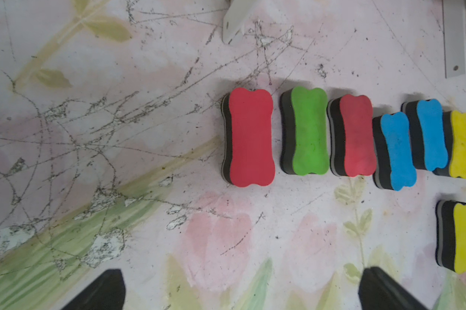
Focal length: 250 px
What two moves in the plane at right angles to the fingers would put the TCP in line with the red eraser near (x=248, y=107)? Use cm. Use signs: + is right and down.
(+0.5, -2.3)
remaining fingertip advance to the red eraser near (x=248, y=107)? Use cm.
12.2
